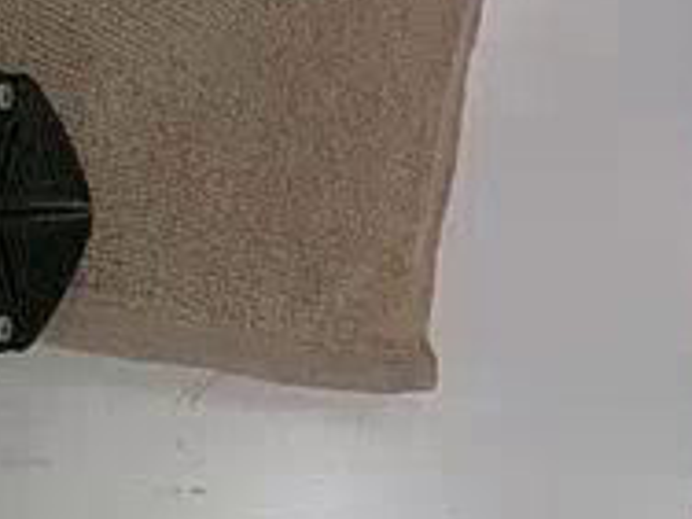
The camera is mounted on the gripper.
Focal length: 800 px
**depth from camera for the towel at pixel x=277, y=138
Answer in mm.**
237

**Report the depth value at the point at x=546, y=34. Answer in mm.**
325

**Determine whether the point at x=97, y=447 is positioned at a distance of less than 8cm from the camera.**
No.

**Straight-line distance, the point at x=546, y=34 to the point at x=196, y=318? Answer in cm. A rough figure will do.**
20

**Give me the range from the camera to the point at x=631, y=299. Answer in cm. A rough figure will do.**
35

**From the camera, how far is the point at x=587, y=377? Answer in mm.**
332

